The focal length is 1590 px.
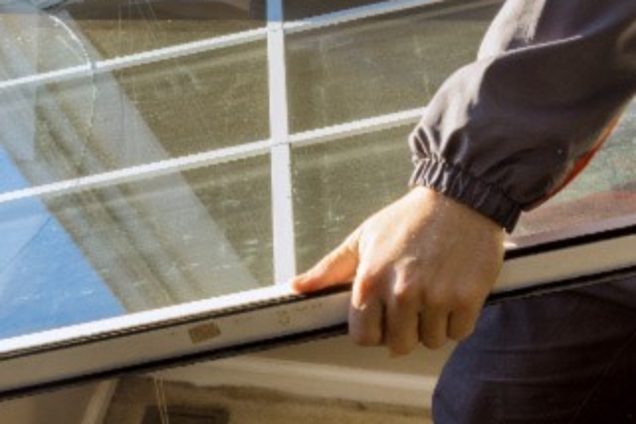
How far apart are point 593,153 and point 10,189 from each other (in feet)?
1.93

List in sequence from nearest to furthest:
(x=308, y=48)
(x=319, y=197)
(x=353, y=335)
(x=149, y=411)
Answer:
1. (x=353, y=335)
2. (x=319, y=197)
3. (x=308, y=48)
4. (x=149, y=411)

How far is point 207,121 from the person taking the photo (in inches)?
64.5

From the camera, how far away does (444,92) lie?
130 cm

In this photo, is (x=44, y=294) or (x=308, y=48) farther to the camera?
(x=308, y=48)

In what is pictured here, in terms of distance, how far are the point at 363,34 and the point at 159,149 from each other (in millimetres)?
292

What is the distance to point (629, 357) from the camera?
1833 mm

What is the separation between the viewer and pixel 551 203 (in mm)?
1365

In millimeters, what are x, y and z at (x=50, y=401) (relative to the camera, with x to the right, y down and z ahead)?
(-416, 294, 2456)

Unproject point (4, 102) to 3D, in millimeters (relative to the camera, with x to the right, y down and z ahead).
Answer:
(-351, -123, 1766)

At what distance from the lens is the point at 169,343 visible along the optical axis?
1228 mm

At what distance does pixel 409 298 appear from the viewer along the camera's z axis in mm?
1225

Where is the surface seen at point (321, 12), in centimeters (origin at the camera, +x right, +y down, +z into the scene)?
(0, -23, 182)

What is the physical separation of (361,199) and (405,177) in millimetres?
46

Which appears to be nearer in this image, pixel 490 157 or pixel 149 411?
pixel 490 157

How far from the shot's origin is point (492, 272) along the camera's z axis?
1245mm

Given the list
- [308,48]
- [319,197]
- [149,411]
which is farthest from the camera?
[149,411]

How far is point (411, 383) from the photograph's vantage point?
9.60 feet

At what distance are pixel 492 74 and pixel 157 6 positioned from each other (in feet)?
2.50

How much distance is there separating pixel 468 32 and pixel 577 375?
16.6 inches

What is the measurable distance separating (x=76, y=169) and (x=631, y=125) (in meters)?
0.55

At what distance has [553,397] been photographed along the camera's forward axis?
184 centimetres

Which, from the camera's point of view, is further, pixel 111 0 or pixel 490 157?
pixel 111 0
